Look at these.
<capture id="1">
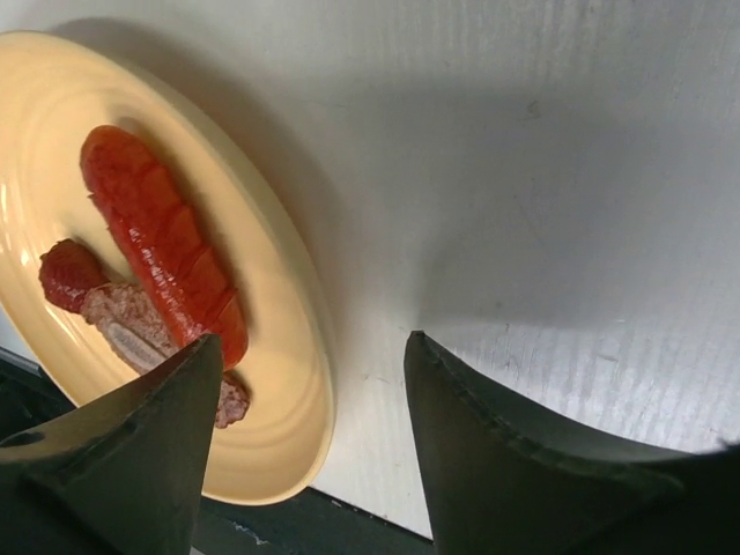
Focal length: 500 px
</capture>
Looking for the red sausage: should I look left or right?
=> left
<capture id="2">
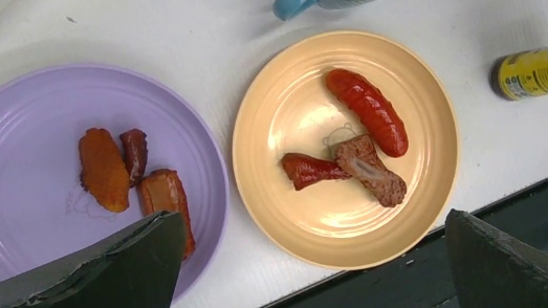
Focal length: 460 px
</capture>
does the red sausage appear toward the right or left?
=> right
